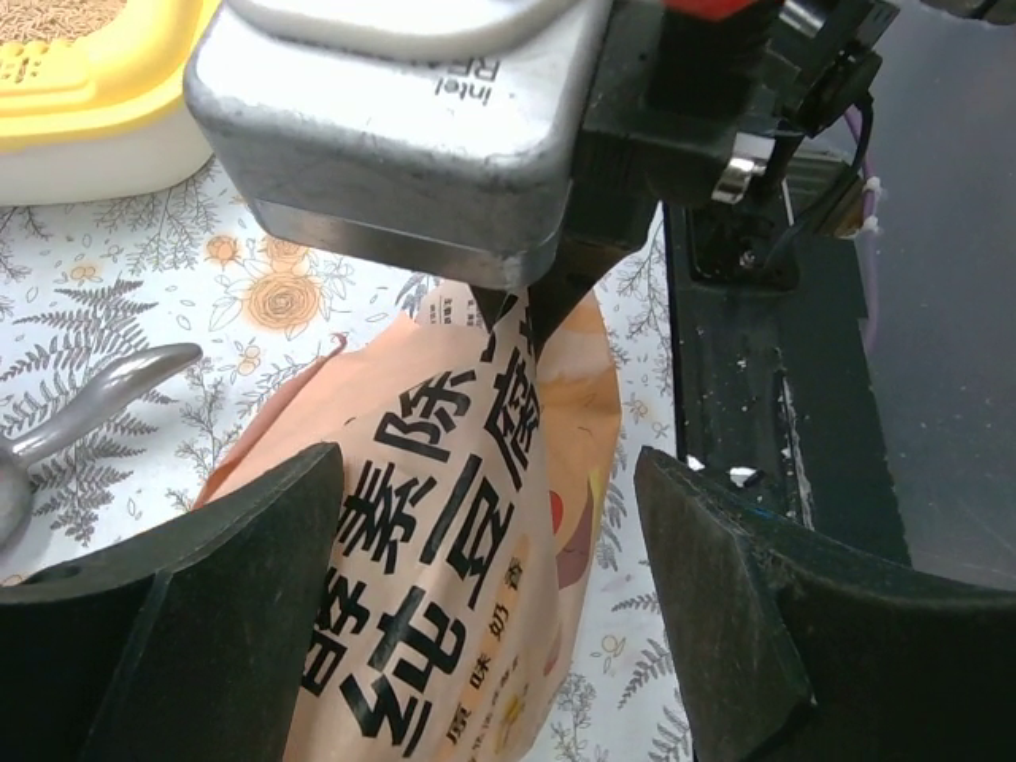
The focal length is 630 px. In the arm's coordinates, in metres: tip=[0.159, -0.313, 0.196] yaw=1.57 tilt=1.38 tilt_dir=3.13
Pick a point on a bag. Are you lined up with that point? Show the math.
Bag: pixel (478, 469)
Where the gripper would land if it went straight down: (489, 462)
Gap right in the picture: about -0.002 m
Gap up in the picture: about -0.004 m
Picture right, in the arm's axes = (cos(yaw), sin(yaw)) = (cos(1.57), sin(1.57)) = (0.001, 1.000)
Picture up, in the arm's axes = (-sin(yaw), cos(yaw)) = (-1.000, 0.001)
Move = gap right * picture right + gap up * picture up = -0.002 * (0.001, 1.000) + (-0.004) * (-1.000, 0.001) = (0.004, -0.002) m
Target = tip + move = (0.159, -0.313) + (0.004, -0.002) = (0.163, -0.315) m
Distance to move = sqrt(0.004^2 + (-0.002)^2) = 0.004 m
Lined up (within 0.02 m)? 0.004 < 0.02, so yes
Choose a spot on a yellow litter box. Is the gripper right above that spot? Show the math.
Yellow litter box: pixel (97, 126)
Where the gripper would land if it went straight down: (489, 462)
Gap right in the picture: about -0.197 m
Gap up in the picture: about 0.210 m
Picture right, in the arm's axes = (cos(yaw), sin(yaw)) = (cos(1.57), sin(1.57)) = (0.001, 1.000)
Picture up, in the arm's axes = (-sin(yaw), cos(yaw)) = (-1.000, 0.001)
Move = gap right * picture right + gap up * picture up = -0.197 * (0.001, 1.000) + 0.210 * (-1.000, 0.001) = (-0.210, -0.197) m
Target = tip + move = (0.159, -0.313) + (-0.210, -0.197) = (-0.051, -0.510) m
Distance to move = sqrt((-0.210)^2 + (-0.197)^2) = 0.288 m
Lined up (within 0.02 m)? 0.288 >= 0.02, so no
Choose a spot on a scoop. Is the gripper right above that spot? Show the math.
Scoop: pixel (135, 373)
Where the gripper would land if it went straight down: (489, 462)
Gap right in the picture: about -0.161 m
Gap up in the picture: about 0.089 m
Picture right, in the arm's axes = (cos(yaw), sin(yaw)) = (cos(1.57), sin(1.57)) = (0.001, 1.000)
Picture up, in the arm's axes = (-sin(yaw), cos(yaw)) = (-1.000, 0.001)
Move = gap right * picture right + gap up * picture up = -0.161 * (0.001, 1.000) + 0.089 * (-1.000, 0.001) = (-0.089, -0.161) m
Target = tip + move = (0.159, -0.313) + (-0.089, -0.161) = (0.070, -0.474) m
Distance to move = sqrt((-0.089)^2 + (-0.161)^2) = 0.184 m
Lined up (within 0.02 m)? 0.184 >= 0.02, so no
